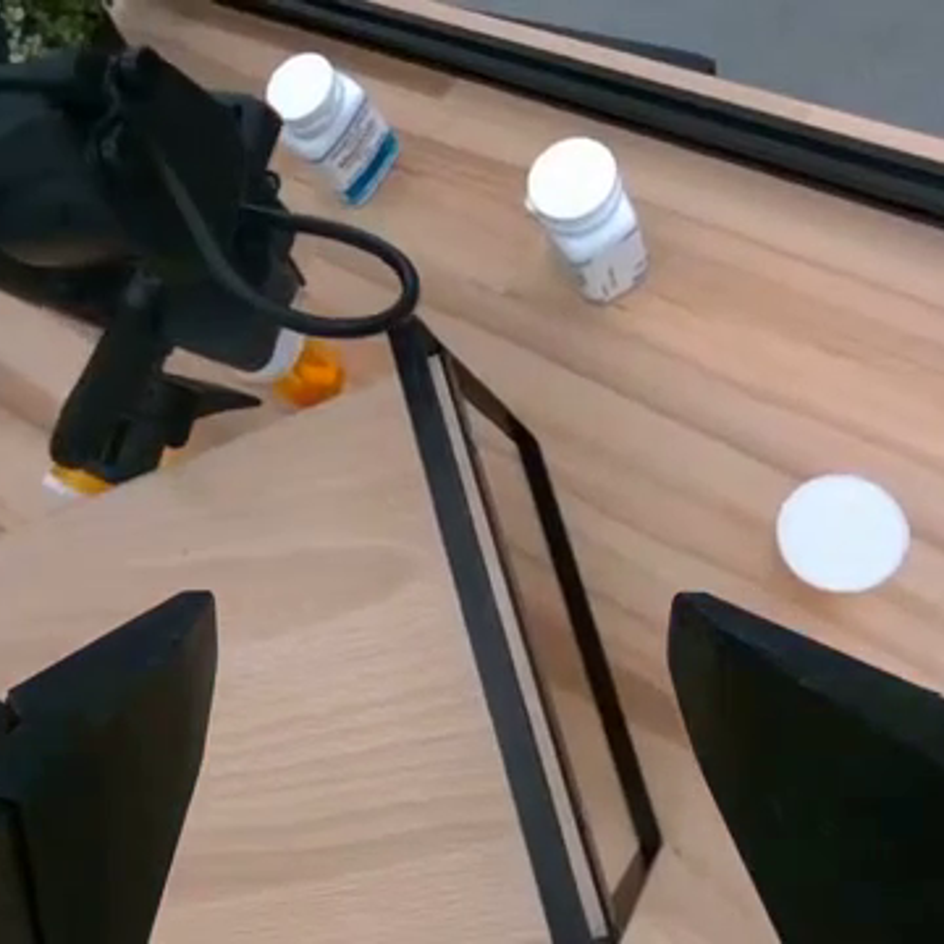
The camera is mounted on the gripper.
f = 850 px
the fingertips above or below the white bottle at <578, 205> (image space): below
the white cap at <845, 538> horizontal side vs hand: right
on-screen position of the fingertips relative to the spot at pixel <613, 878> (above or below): above
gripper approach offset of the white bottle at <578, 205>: 30 cm
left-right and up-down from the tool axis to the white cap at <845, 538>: 17 cm right and 8 cm down
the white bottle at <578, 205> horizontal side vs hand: right
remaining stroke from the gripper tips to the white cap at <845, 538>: 20 cm
